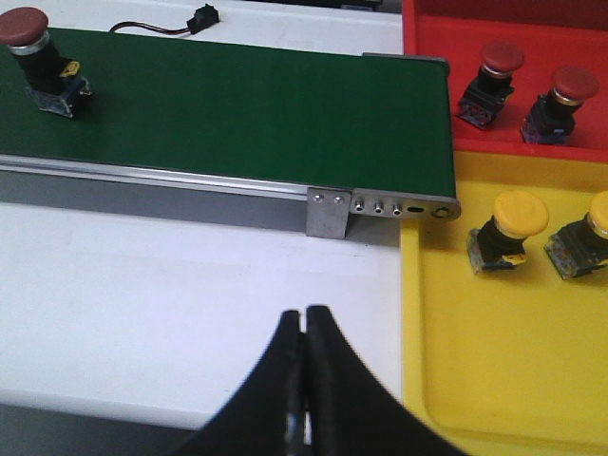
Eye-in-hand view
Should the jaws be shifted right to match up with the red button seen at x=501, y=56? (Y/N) Y
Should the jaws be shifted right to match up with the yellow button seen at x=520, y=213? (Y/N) Y
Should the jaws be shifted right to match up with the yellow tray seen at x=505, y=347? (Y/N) Y
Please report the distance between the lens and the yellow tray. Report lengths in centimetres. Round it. 35
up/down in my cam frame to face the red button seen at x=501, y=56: up
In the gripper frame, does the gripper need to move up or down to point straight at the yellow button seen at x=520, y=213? down
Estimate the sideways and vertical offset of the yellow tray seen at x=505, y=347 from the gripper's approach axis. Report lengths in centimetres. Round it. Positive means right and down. [15, 14]
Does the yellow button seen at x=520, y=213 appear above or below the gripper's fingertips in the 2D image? above
